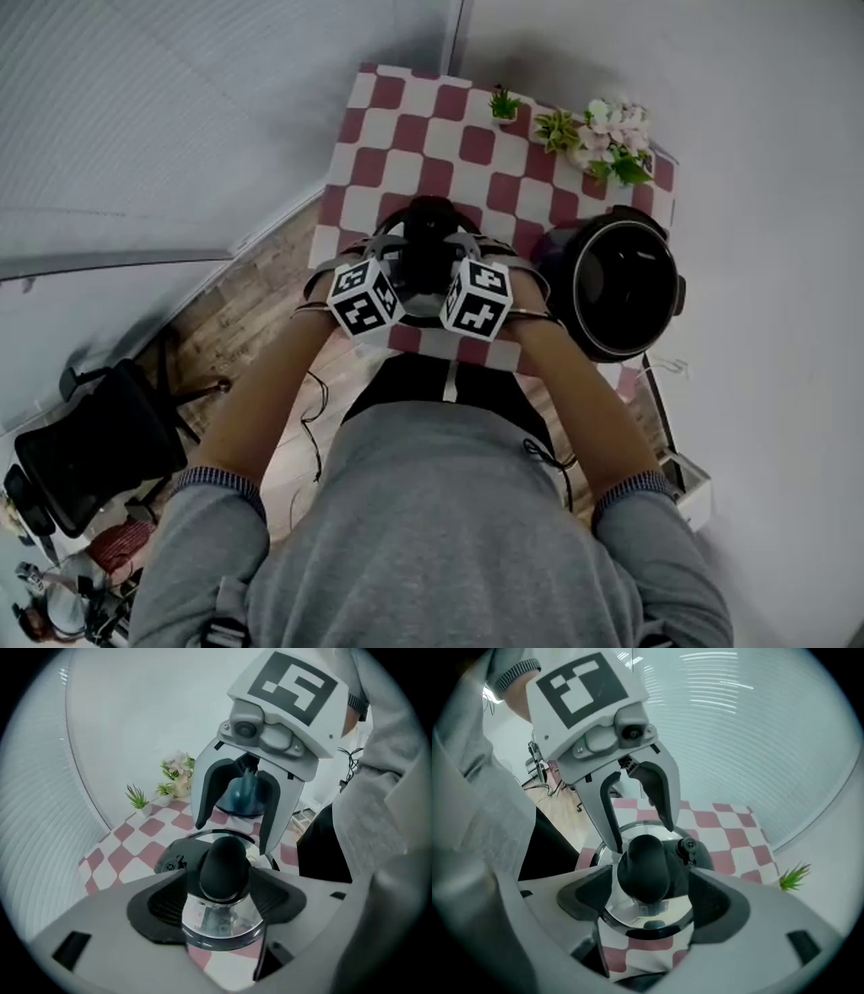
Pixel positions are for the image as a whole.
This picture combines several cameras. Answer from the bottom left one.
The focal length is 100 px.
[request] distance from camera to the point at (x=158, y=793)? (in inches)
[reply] 14.4 in
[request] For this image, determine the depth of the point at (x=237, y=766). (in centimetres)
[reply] 11.8 cm
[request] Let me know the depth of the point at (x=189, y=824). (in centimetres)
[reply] 31.7 cm
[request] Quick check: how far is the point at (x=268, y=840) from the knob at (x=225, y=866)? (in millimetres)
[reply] 64 mm
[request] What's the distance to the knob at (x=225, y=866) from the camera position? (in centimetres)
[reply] 12.3 cm
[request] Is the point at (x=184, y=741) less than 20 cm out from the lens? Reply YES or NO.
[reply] NO
